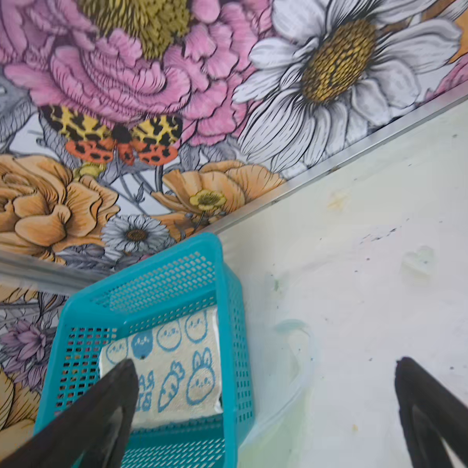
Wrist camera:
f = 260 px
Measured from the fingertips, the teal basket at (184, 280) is 36 cm away.
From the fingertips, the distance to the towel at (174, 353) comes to 36 cm.
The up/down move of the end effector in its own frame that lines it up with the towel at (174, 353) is 25 cm down.
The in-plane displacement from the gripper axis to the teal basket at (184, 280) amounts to 13 cm left and 18 cm down.
